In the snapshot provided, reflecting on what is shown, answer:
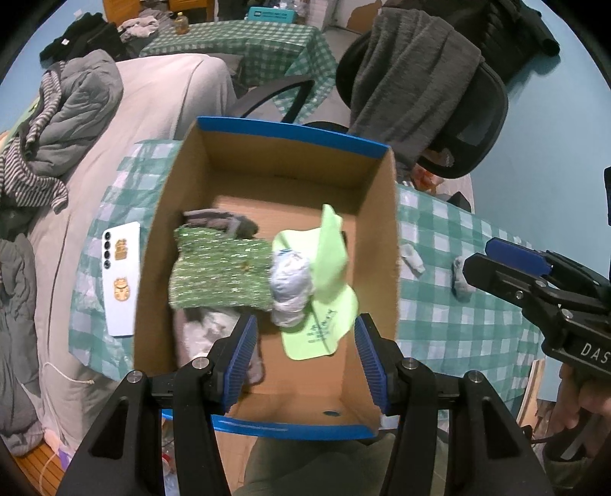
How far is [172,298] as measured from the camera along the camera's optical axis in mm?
194

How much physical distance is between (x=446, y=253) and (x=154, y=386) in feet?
1.36

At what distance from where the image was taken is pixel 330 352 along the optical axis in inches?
10.88

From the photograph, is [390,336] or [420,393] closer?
[420,393]

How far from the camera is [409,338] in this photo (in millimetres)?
305

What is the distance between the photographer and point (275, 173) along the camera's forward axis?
12.35 inches

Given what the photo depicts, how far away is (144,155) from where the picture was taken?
305mm

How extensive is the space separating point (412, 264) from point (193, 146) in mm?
334

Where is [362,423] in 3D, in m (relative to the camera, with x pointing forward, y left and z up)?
(0.187, -0.059, -0.167)

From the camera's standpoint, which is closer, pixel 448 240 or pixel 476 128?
pixel 448 240

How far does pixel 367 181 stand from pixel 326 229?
10.2 cm

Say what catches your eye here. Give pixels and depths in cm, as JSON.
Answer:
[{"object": "lime-green cloth", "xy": [325, 301], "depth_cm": 28.4}, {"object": "checked tabletop", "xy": [451, 301], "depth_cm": 32.9}, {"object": "pale crumpled cloth", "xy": [202, 332], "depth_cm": 21.2}, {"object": "bed", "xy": [160, 99], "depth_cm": 60.9}, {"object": "white sock ball", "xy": [290, 286], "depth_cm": 22.5}, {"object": "cardboard box", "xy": [378, 237], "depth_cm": 24.8}]

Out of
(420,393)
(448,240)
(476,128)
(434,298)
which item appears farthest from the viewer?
(476,128)

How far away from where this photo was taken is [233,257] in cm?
21.9

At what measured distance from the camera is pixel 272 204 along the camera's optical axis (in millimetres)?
316

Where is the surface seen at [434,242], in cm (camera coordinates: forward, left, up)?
(34.7, -21.5, 2.6)

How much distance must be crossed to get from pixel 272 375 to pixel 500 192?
2.993 ft

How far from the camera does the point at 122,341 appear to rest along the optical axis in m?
0.24
